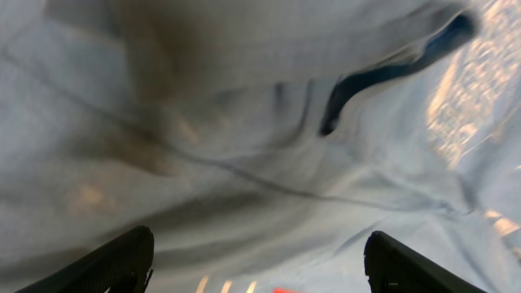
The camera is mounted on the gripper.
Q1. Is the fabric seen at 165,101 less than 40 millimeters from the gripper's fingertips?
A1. no

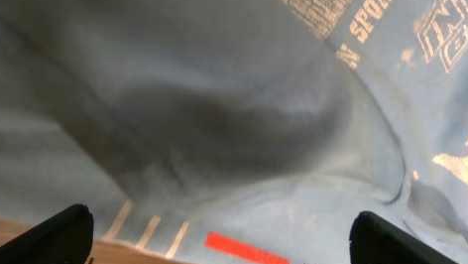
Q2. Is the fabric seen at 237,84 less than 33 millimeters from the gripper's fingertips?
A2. no

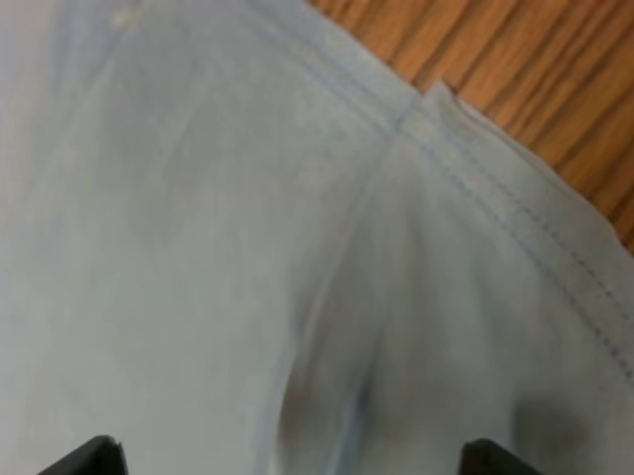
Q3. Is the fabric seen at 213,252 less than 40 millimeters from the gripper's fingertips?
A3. no

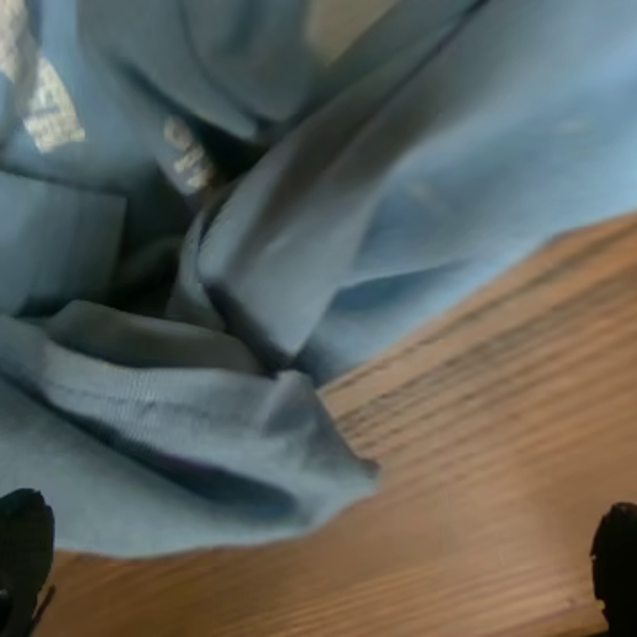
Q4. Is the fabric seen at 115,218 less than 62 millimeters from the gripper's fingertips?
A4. no

